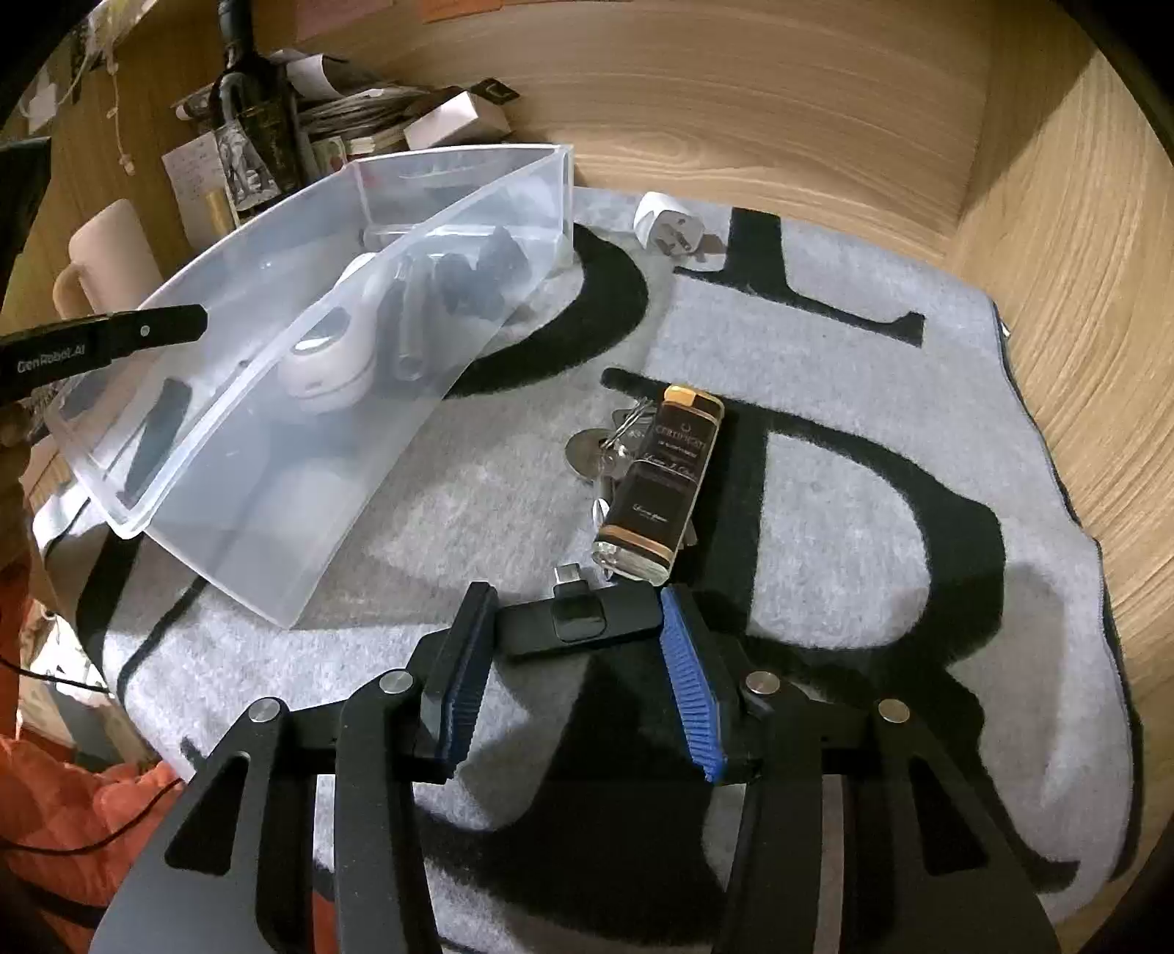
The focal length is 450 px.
Tell me the coordinates of the dark lighter in the camera's frame of reference, where the axes are x right, y down, z forward, in meters.
Answer:
(0.026, 0.000, 0.135)
